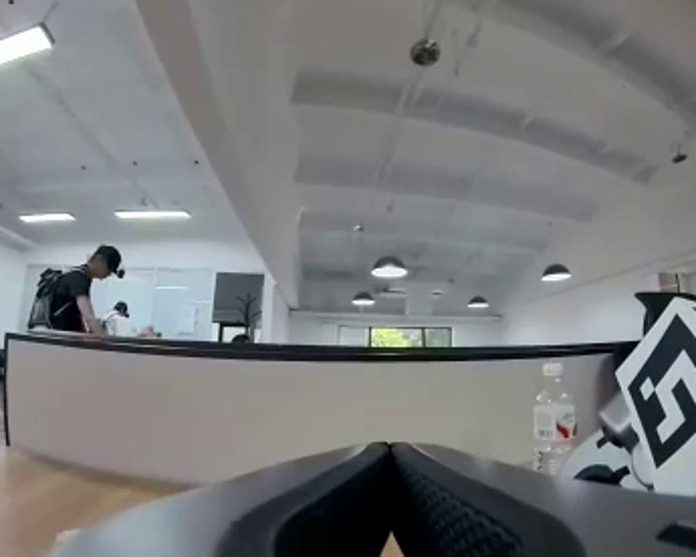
Work out how far the surface at (555, 162) is from the surface at (584, 134). (in m)
Around 0.58 metres.
Between the surface at (158, 97) and the surface at (446, 527), which is nearer the lens?
The surface at (446, 527) is closer to the camera.
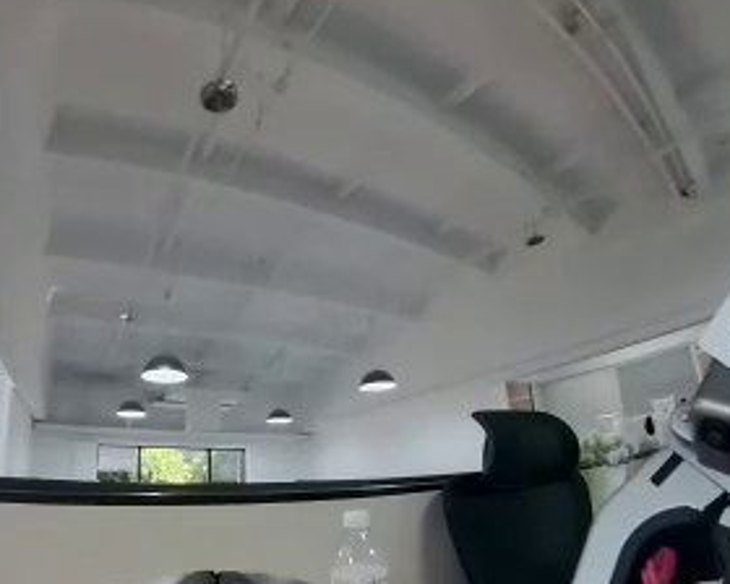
Work out how far the surface at (19, 288) is from the surface at (254, 439). (in m)
Around 4.30 metres.
Between the surface at (238, 345) and the surface at (3, 397), which is nearer the lens?
The surface at (3, 397) is closer to the camera.
